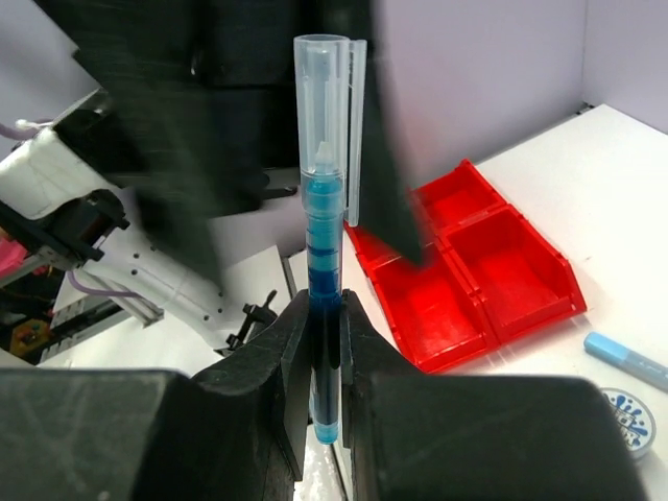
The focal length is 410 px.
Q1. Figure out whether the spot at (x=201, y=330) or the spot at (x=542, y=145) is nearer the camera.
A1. The spot at (x=201, y=330)

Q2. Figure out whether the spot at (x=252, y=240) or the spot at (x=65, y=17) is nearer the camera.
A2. The spot at (x=65, y=17)

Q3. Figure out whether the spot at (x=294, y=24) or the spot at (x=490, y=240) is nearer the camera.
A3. The spot at (x=294, y=24)

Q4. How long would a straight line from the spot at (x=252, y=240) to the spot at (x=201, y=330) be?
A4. 33.2 centimetres

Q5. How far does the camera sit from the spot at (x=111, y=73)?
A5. 12.1 centimetres

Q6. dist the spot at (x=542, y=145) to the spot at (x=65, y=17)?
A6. 82.6 centimetres

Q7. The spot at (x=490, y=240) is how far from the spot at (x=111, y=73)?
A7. 60.0 centimetres

